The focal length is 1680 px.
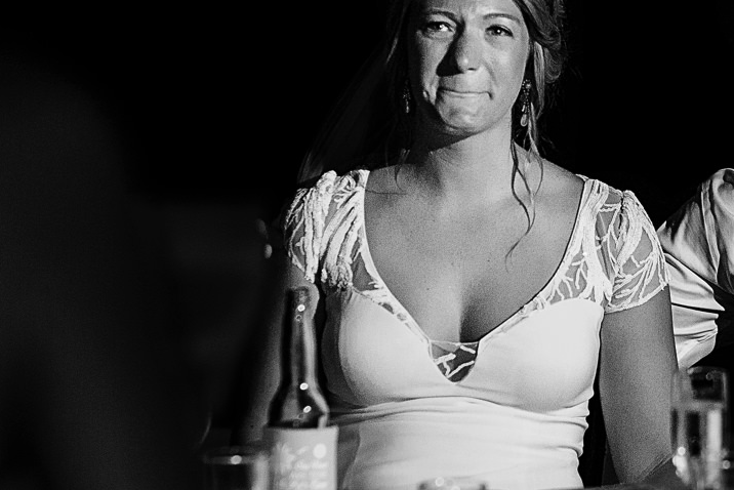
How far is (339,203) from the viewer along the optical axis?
2777mm

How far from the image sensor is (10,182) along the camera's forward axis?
680 millimetres

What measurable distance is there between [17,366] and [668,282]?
7.70ft

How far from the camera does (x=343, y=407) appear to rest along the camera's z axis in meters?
2.63

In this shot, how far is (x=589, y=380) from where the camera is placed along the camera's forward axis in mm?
2640

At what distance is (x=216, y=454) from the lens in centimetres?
162

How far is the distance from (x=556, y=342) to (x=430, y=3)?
0.59 metres

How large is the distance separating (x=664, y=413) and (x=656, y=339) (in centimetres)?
13

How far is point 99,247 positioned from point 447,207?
2097mm

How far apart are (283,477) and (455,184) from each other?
0.98 m

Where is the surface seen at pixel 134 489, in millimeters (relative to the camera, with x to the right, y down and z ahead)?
(-96, 101, 702)

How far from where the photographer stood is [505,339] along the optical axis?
2.59 meters

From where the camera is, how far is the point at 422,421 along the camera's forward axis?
2554 millimetres

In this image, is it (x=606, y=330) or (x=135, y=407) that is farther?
(x=606, y=330)

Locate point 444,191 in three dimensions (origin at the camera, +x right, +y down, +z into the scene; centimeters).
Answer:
(13, -9, 278)

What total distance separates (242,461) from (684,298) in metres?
1.57

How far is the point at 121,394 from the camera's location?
0.70 metres

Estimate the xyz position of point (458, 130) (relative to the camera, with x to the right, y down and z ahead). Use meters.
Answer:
(0.15, -0.18, 2.70)

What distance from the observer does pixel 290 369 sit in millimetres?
2279
